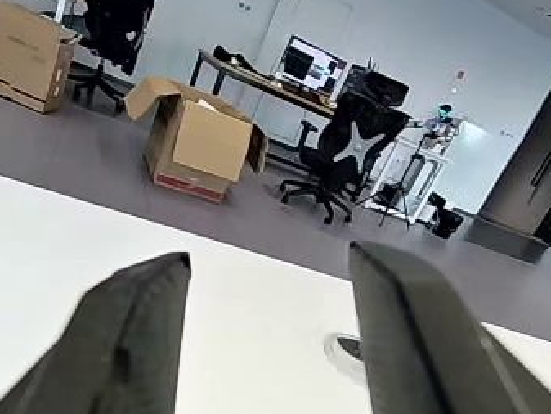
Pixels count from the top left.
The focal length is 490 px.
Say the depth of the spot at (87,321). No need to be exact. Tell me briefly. 7 cm, roughly.
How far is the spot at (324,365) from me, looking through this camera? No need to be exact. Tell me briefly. It's 40 cm away.
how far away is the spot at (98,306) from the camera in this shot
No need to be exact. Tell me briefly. The camera is 7 cm from the spot at (98,306).
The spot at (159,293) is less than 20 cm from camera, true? Yes
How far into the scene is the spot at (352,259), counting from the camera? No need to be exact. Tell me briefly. Depth: 9 cm.
